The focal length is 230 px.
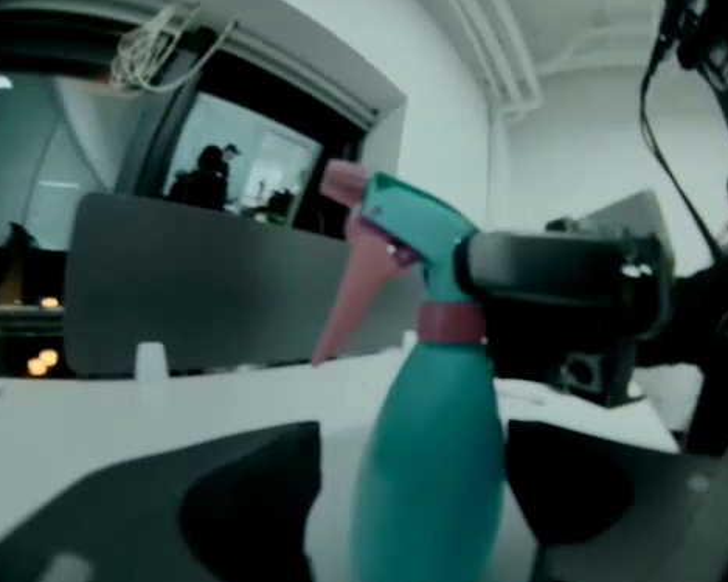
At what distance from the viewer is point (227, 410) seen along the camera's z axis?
24.4cm

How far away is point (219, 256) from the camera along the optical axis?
0.334m

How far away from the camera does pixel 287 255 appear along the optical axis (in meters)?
0.398

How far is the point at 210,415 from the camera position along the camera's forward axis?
22.8 centimetres

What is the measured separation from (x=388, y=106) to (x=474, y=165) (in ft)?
2.420

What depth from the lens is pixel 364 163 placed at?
0.973 meters

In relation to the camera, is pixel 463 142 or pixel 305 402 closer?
pixel 305 402

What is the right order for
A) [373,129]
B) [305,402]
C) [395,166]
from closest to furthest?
1. [305,402]
2. [395,166]
3. [373,129]

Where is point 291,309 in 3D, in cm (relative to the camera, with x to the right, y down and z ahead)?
(-12.7, 3.1, 40.7)

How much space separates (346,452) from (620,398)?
222 millimetres

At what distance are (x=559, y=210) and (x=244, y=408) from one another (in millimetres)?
1961

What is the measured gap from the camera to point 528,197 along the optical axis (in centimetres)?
145.1

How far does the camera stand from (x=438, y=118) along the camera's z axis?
996 millimetres

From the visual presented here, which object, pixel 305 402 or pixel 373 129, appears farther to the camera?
pixel 373 129

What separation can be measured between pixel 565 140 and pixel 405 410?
7.311ft

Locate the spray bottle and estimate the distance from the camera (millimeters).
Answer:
(429,486), 65 millimeters

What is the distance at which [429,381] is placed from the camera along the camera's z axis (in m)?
0.082

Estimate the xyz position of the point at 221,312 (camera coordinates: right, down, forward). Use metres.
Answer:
(-0.216, 0.029, 0.339)
